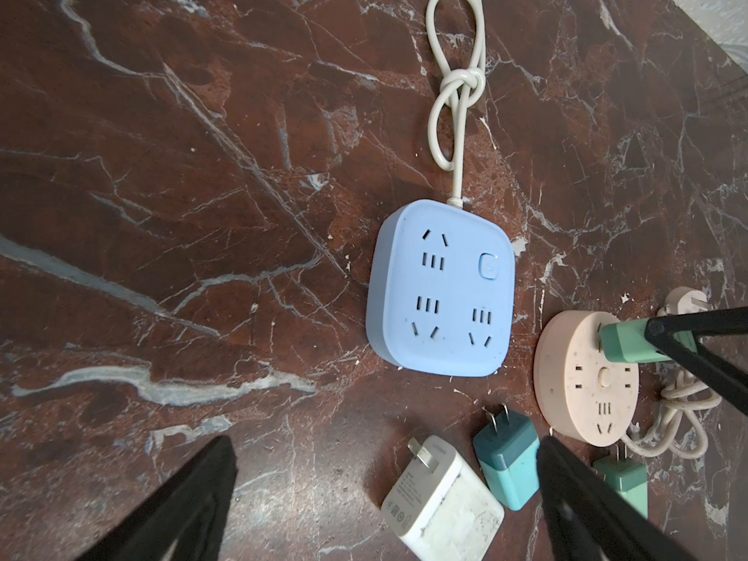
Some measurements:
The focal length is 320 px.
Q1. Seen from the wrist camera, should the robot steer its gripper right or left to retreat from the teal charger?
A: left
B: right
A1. A

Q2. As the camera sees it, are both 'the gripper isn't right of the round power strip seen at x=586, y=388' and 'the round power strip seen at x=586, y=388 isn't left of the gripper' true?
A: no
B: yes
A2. B

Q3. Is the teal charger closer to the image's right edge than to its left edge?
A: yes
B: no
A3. A

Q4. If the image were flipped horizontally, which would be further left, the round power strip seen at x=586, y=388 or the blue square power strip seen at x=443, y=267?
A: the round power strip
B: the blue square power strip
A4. A

